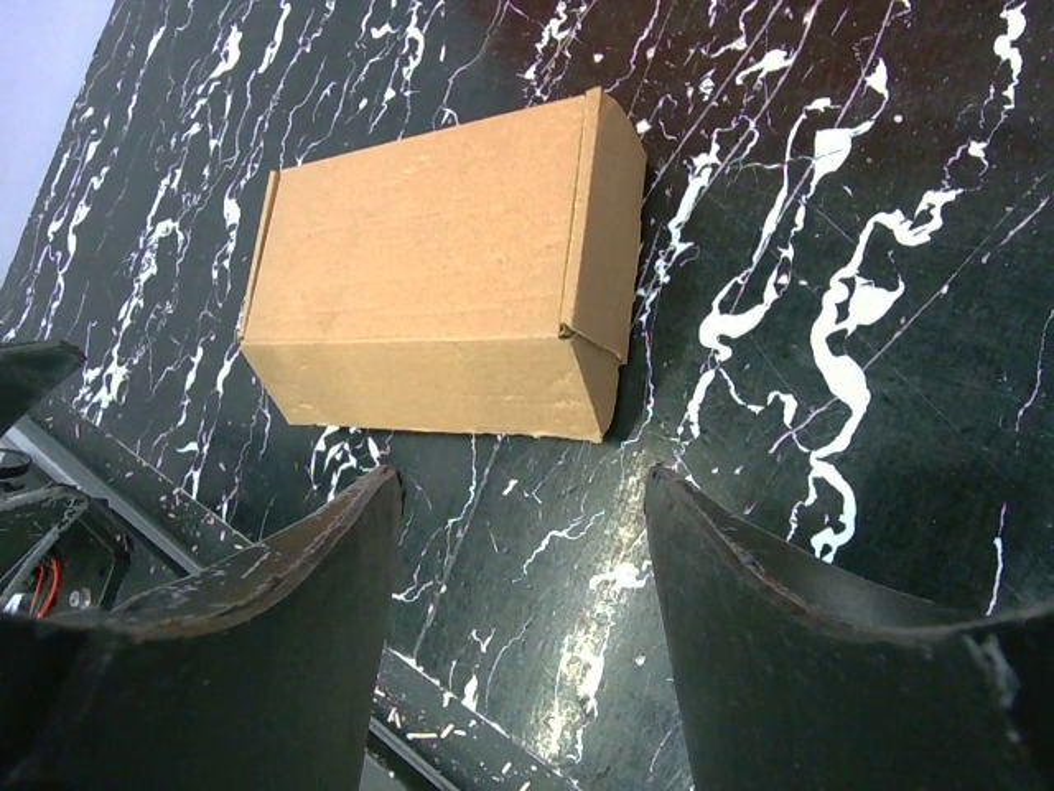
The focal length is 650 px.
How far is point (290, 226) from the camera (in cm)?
30.5
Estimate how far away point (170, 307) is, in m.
0.442
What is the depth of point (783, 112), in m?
0.248
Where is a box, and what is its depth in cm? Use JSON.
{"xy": [440, 279], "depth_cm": 25.0}
